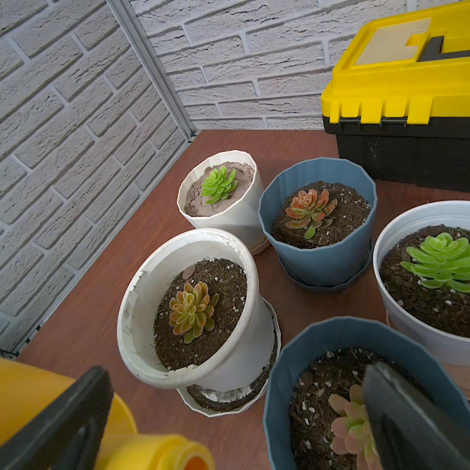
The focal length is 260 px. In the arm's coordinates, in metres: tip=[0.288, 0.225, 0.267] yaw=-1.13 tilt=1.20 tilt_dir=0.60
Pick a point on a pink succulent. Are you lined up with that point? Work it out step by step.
Pink succulent: pixel (349, 423)
Where the gripper would land if lowered vertically: (322, 434)
Gap right in the picture ~ 0.024 m
Gap up in the picture ~ 0.005 m
Picture right, in the arm's axes = (cos(yaw), sin(yaw)) = (cos(-1.13), sin(-1.13)) = (0.427, -0.904)
Picture up, in the arm's axes = (-sin(yaw), cos(yaw)) = (0.904, 0.427)
Move = gap right * picture right + gap up * picture up = 0.024 * (0.427, -0.904) + 0.005 * (0.904, 0.427) = (0.015, -0.020) m
Target = tip + move = (0.288, 0.225) + (0.015, -0.020) = (0.303, 0.205) m
Length of the move = sqrt(0.015**2 + (-0.020)**2) = 0.025 m
Lined up (within 0.02 m)? 0.025 >= 0.02, so no
